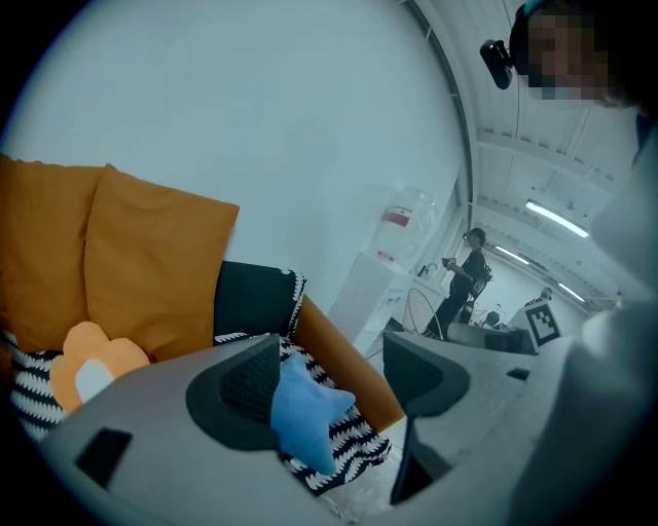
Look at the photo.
- how far away is pixel (x=277, y=217) from the camera in this shot
Roughly is fine.
- Depth: 54 cm.
- So is pixel (x=336, y=161) further from the camera than 29 cm, would you say?
- yes
- Check whether pixel (x=351, y=230) lies at a greater depth than pixel (x=322, y=174).
- yes
- Check: pixel (x=435, y=313) nearer than 300 cm to camera?
- yes
- Pixel (x=336, y=161) from pixel (x=293, y=265), distance? Roughly is fine.
- 48 cm or so.
